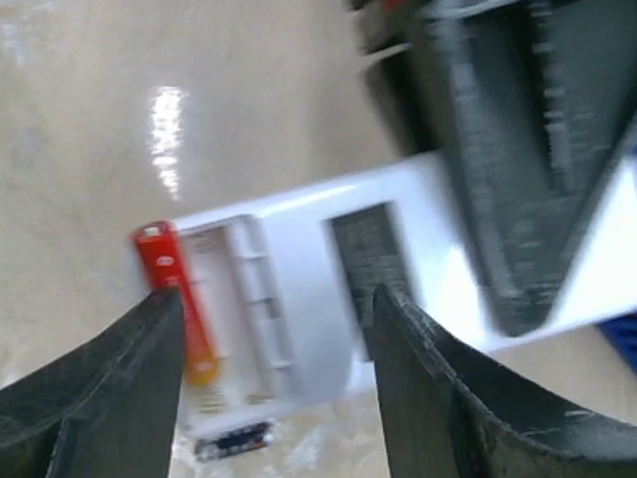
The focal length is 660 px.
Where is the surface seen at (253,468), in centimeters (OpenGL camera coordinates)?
(-3.7, -13.0, -37.5)

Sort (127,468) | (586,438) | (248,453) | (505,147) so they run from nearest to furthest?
1. (586,438)
2. (127,468)
3. (505,147)
4. (248,453)

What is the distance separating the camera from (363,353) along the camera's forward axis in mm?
165

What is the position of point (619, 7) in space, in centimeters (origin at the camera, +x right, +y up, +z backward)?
(7.0, 5.4, -15.4)

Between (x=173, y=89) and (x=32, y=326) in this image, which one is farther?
(x=173, y=89)

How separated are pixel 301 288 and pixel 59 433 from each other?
0.095 metres

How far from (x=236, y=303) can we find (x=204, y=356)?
1.5cm

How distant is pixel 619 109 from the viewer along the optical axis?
0.518 feet

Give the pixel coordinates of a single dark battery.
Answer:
[234, 440]

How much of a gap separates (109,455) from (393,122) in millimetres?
126

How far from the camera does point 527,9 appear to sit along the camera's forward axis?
14.2 cm

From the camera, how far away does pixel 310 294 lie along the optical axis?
16.1 centimetres

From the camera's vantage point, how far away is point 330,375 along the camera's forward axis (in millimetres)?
164

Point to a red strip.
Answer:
(178, 273)

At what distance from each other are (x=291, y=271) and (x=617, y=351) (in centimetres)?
41.0

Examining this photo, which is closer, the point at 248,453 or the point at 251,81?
the point at 248,453

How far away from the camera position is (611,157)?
0.159 m

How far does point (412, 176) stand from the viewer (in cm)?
16.2

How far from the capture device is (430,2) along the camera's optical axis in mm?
133
